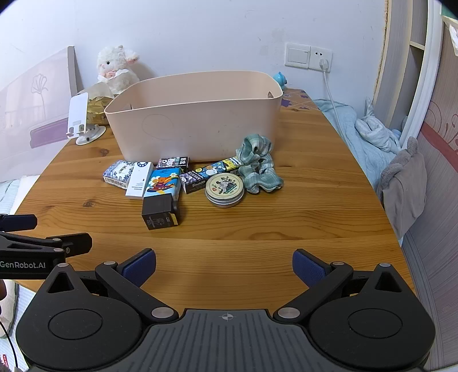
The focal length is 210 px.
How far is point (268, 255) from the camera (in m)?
0.239
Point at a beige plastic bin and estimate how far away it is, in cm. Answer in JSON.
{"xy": [199, 116], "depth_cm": 28.6}
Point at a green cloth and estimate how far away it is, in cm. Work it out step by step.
Position in the image: (256, 172)
Opposite edges: (248, 135), (264, 190)
Size in pixels = sqrt((264 - 248)^2 + (190 - 135)^2) = 57 px
Physical size: about 8.0 cm
Depth = focal length * physical size / size in pixels = 210 * 8.0 / 57 = 29.5 cm
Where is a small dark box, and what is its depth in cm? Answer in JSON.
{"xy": [159, 212], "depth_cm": 24.8}
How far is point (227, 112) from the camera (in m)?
0.283
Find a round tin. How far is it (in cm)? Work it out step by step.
Position in the image: (225, 189)
Opposite edges: (205, 190), (244, 190)
Size in pixels = 244 - 205 = 39 px
Physical size: about 5.2 cm
Depth = focal length * physical size / size in pixels = 210 * 5.2 / 39 = 28.0 cm
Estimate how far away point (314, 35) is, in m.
0.514
